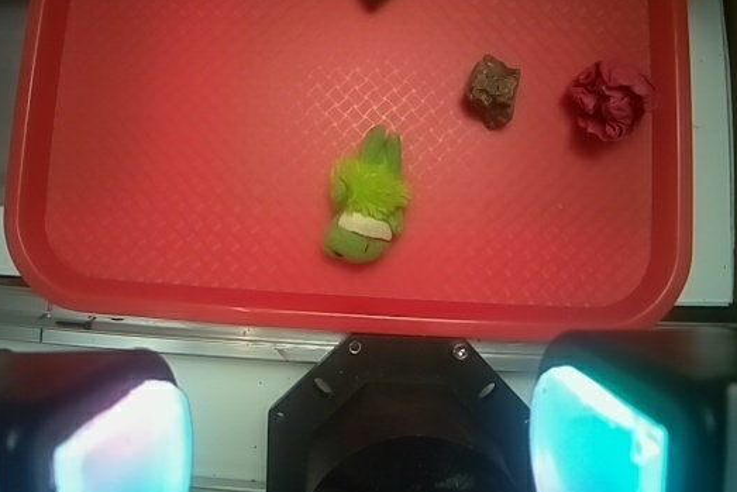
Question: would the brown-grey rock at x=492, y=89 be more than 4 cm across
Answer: No

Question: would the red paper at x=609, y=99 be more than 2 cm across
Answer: Yes

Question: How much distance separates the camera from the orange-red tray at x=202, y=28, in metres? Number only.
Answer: 0.288

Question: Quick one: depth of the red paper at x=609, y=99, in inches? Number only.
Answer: 10.1

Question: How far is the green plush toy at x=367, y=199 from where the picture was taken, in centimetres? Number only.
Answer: 25.2

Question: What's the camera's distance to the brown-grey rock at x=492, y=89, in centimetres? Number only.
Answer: 26.7

